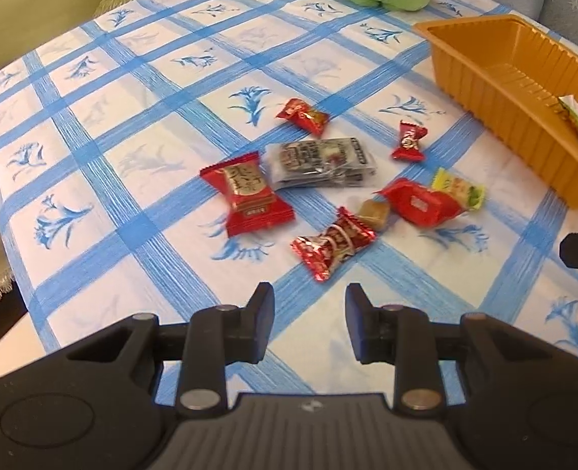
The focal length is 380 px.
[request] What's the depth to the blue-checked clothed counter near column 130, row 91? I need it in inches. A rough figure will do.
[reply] Roughly 15 in
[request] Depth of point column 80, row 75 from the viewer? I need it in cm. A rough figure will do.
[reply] Roughly 41 cm
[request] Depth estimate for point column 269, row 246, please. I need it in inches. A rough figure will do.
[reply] Roughly 11 in
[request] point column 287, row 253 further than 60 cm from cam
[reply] Nope
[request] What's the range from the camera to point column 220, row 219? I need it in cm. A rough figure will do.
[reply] Roughly 29 cm
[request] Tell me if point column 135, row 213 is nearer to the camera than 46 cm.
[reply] Yep
